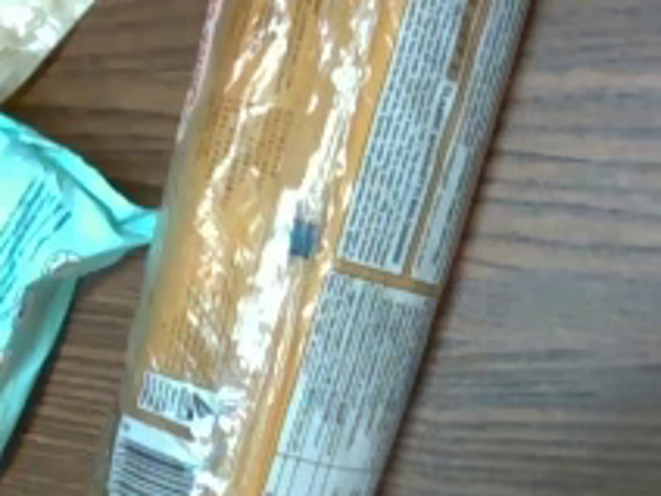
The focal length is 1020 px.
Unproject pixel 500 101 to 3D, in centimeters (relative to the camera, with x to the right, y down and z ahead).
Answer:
(4.4, -3.8, 28.6)

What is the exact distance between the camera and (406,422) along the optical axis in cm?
28.7

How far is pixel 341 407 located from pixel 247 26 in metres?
0.097

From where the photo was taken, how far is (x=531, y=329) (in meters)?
0.280

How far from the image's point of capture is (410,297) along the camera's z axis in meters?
0.264

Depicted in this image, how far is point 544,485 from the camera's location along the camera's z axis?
276 mm

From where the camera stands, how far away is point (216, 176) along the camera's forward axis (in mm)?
257

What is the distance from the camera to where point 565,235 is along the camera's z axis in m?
0.280

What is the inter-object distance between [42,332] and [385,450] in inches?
4.44

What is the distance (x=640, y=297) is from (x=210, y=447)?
0.117 meters

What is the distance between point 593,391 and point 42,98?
0.191 metres

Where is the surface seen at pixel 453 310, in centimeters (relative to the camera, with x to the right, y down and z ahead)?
(3.3, 1.8, 28.6)

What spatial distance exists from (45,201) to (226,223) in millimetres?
66

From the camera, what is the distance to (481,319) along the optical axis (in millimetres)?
284

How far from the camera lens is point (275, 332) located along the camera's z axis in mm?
251

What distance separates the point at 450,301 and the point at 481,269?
0.46 inches

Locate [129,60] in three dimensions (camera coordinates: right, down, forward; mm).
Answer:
(-64, -58, 318)

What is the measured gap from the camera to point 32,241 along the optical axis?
0.289 meters
